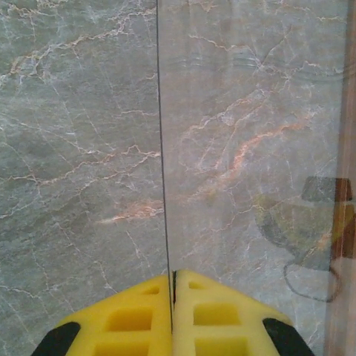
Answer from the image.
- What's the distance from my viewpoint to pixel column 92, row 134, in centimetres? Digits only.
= 15.2
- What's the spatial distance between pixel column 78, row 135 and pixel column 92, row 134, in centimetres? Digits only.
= 0.8
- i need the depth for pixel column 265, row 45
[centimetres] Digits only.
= 20.3
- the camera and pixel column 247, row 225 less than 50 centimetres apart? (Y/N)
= Y
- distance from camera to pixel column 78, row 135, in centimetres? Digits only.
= 14.9
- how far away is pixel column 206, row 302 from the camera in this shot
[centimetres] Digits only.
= 7.1
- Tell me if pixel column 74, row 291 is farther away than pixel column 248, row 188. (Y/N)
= N
